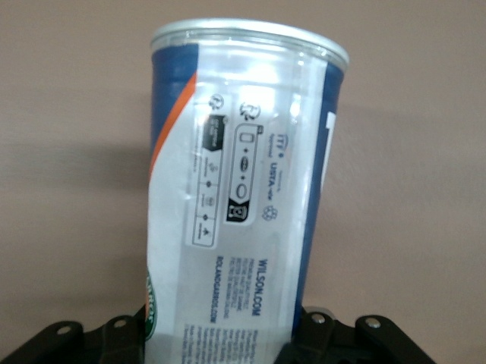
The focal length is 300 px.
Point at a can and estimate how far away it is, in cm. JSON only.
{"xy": [245, 91], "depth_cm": 8.8}
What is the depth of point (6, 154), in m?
0.197
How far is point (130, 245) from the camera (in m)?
0.203
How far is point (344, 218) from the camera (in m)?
0.203
